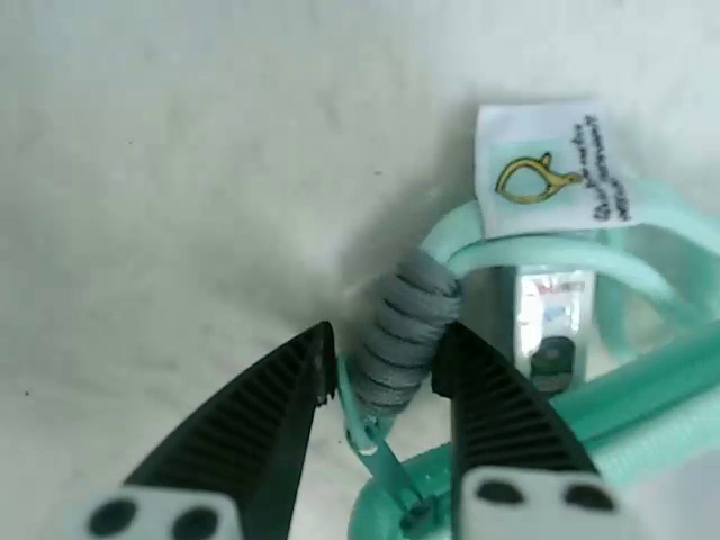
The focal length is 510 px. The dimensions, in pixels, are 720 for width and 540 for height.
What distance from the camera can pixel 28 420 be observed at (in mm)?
143

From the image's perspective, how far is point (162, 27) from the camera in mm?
106

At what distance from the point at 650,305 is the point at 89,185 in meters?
0.140

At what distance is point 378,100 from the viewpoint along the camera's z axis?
0.110 meters

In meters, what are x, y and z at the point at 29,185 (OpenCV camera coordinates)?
(-0.079, -0.020, 0.118)

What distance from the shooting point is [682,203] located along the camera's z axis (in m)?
0.116

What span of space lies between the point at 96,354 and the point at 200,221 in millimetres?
49

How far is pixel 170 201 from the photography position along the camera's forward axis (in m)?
0.119

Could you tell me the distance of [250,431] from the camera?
95 millimetres

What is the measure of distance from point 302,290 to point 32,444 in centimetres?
9.5

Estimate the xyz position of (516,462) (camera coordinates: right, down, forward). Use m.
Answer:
(0.025, 0.032, 0.085)

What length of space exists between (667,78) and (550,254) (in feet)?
0.144

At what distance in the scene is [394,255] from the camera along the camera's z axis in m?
0.124

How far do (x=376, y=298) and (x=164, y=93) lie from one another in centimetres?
6.7

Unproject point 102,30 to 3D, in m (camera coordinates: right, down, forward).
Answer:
(-0.056, -0.050, 0.106)

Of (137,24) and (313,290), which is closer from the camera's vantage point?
(137,24)

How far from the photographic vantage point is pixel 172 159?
116 millimetres

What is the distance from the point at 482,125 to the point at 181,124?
0.066 m

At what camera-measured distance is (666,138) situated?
0.112 m
